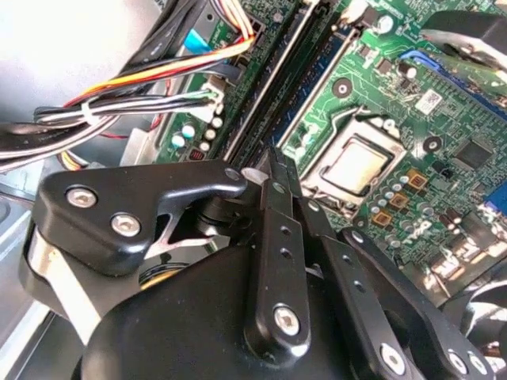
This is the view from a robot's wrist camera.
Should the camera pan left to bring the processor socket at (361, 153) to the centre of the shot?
No.

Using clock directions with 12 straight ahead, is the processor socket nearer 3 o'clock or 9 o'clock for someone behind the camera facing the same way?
3 o'clock.

